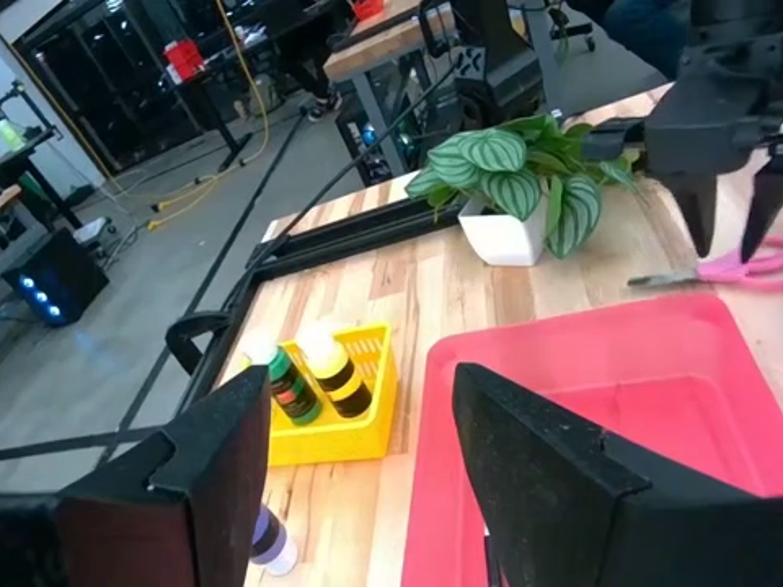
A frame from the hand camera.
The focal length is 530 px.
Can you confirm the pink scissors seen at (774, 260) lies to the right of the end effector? yes
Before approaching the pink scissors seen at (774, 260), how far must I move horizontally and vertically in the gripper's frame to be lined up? 33.2 centimeters right, 5.2 centimeters down
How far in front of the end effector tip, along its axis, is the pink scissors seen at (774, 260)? 28.7 centimeters
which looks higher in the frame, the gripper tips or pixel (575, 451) the gripper tips
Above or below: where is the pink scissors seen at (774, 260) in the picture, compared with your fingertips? above
